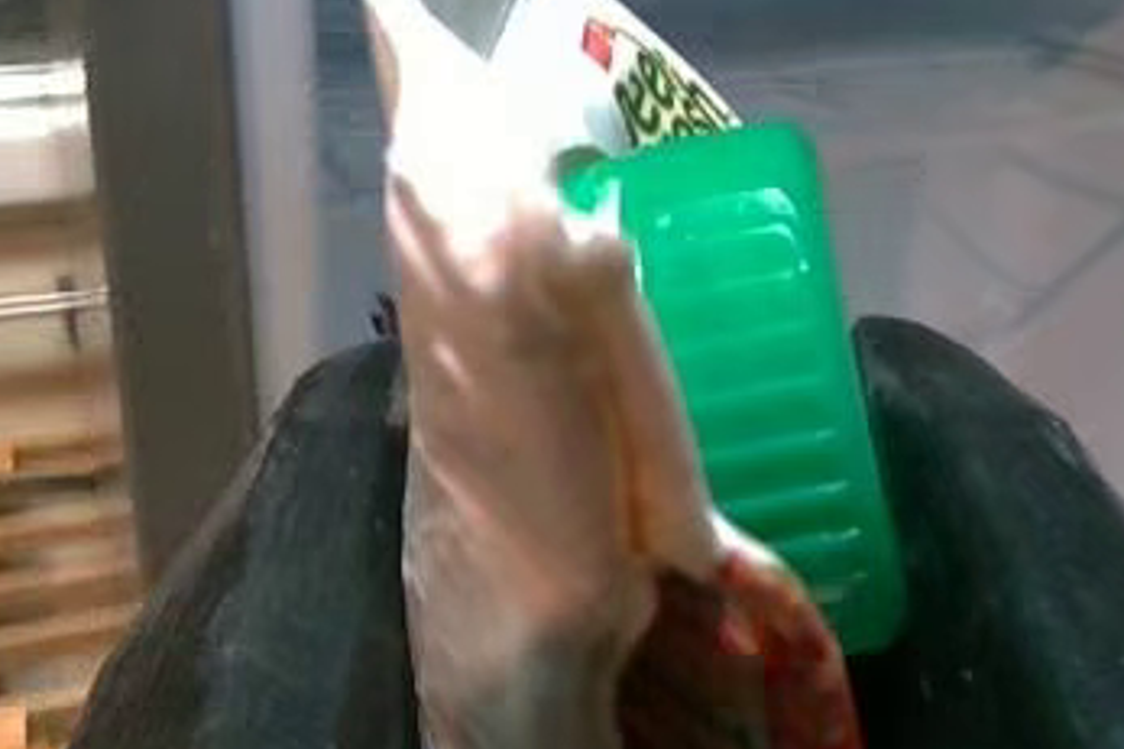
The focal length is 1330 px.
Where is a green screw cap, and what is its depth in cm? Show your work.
Position in the image: (723, 215)
Edge pixels: (681, 142), (787, 566)
Apparent span = √((787 − 681)² + (566 − 142)²) = 437 px
Actual span ≈ 2.3 cm
Distance from the camera = focal length × actual span ÷ apparent span = 1330 × 2.3 ÷ 437 = 7.0 cm
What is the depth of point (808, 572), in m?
0.066
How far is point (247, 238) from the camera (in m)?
0.205
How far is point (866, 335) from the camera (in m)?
0.080
